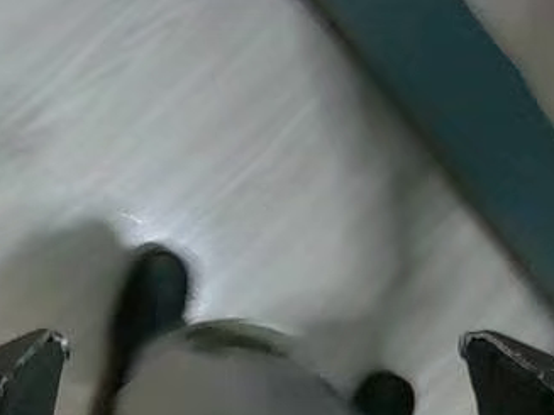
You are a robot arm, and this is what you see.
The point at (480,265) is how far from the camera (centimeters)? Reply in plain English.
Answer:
Looks like 74.6 cm.
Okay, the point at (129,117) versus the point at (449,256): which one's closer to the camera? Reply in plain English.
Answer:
The point at (129,117) is in front.
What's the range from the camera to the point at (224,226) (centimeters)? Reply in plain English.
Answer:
It's 64.6 cm away.
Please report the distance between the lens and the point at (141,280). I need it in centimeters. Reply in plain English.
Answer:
Approximately 59.2 cm.
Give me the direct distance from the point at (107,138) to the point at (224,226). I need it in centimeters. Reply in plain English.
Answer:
Best guess: 13.5 cm.
